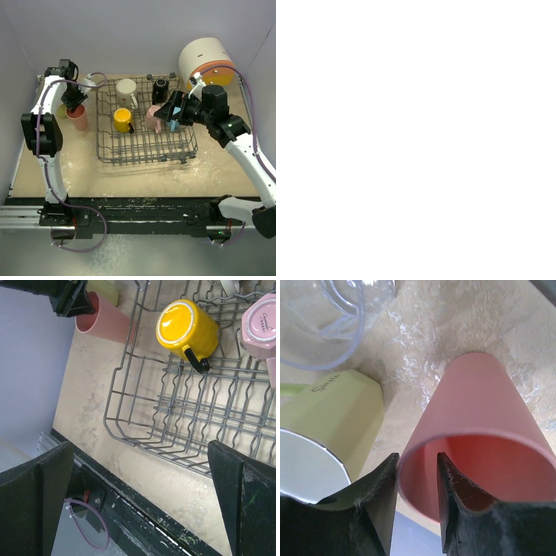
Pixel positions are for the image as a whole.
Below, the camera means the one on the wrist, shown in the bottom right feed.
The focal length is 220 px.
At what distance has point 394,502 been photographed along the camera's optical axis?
12.1 centimetres

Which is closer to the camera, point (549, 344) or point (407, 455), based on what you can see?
point (407, 455)

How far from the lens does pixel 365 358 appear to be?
22.8cm

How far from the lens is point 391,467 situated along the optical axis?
4.52 inches

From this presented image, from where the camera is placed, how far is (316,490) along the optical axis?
0.191 m

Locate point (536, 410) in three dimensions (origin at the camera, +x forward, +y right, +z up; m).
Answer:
(0.223, 0.122, 0.008)

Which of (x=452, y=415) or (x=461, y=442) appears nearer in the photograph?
(x=452, y=415)

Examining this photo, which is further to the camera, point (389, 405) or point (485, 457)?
point (389, 405)

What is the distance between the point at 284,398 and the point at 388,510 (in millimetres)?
241

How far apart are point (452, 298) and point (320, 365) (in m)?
0.153

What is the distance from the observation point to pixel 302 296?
0.670 feet

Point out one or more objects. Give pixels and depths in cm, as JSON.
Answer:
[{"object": "yellow-green mug", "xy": [330, 424], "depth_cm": 15.8}, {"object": "salmon tumbler", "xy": [485, 412], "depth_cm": 10.2}]

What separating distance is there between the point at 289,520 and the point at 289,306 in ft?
0.763

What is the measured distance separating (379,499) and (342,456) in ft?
0.247

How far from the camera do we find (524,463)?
0.143m

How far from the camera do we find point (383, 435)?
28.7 cm

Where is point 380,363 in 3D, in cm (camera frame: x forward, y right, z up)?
(22.7, -3.8, 5.5)

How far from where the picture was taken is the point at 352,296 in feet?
0.641
